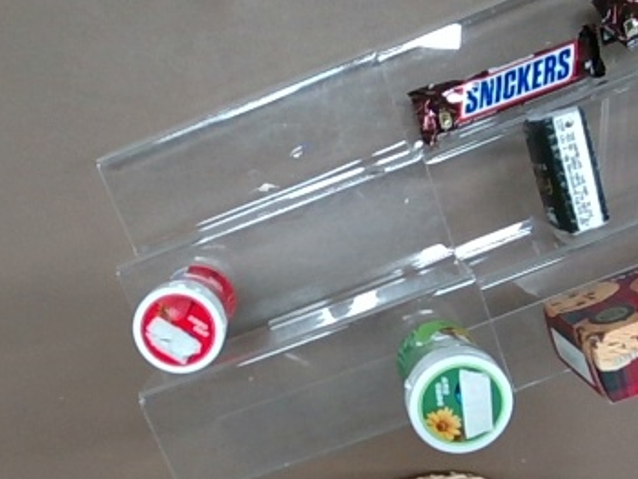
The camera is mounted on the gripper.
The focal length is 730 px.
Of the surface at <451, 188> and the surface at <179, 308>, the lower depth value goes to the surface at <179, 308>.
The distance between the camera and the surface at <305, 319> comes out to 55 cm.
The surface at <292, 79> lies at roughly 55 cm from the camera.
